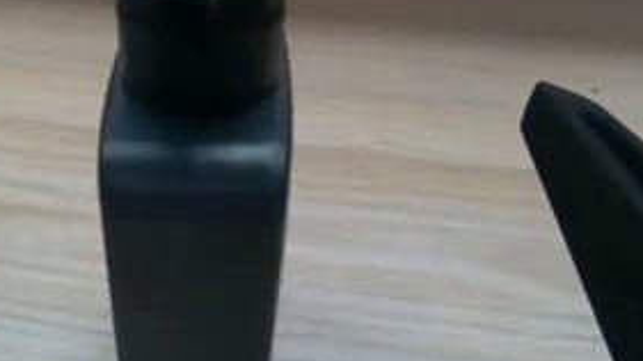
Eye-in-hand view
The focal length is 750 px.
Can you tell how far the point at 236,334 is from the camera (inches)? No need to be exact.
Roughly 6in
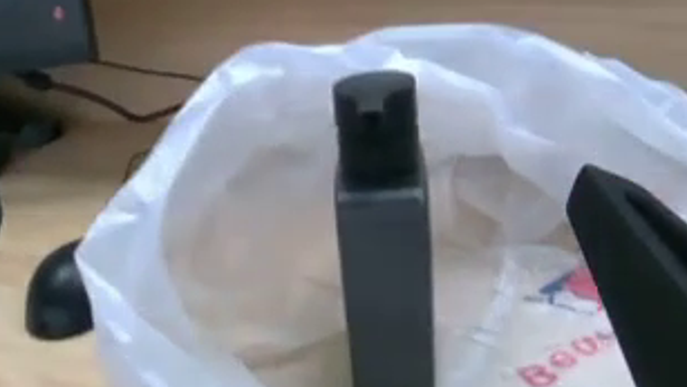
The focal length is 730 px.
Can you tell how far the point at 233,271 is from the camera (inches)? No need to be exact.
Roughly 13in
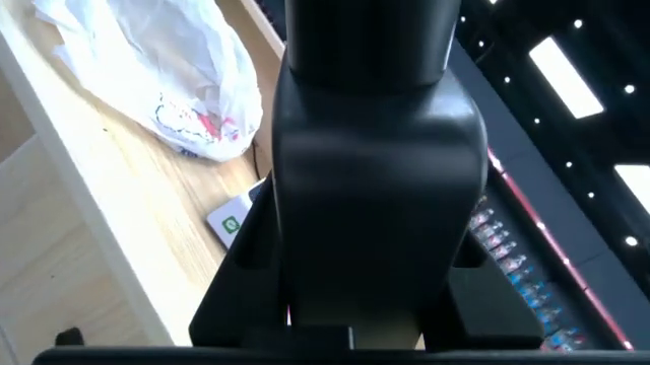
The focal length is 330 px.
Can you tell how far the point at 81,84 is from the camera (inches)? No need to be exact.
Roughly 14in
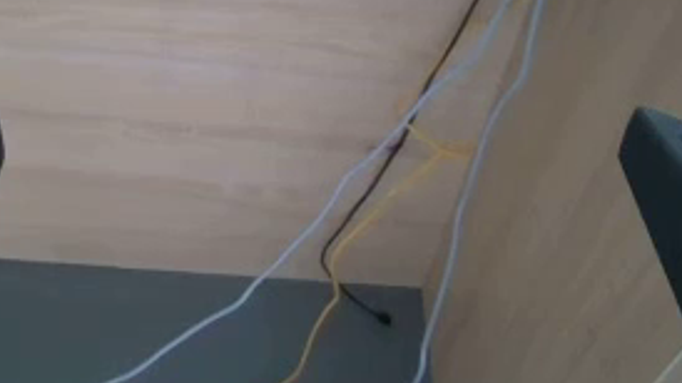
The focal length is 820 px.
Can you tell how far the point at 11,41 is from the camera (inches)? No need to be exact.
Roughly 39in
